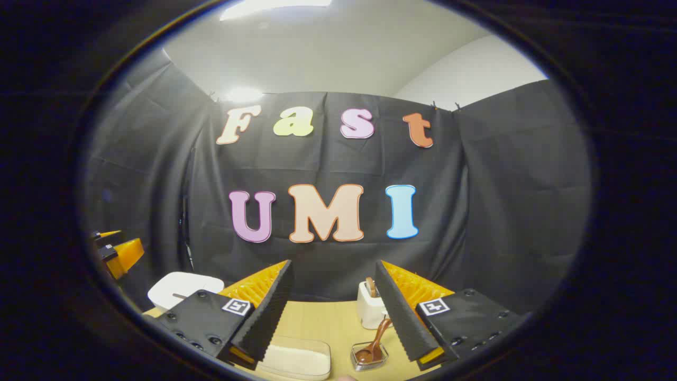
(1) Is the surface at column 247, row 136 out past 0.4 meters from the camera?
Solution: yes
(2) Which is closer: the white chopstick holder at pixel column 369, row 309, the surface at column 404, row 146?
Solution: white chopstick holder at pixel column 369, row 309
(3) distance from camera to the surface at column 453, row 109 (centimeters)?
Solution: 124.7
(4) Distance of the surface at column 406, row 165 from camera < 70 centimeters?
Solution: no
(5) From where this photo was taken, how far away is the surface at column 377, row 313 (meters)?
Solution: 0.408
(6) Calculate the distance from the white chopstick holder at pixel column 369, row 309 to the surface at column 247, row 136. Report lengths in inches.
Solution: 42.4
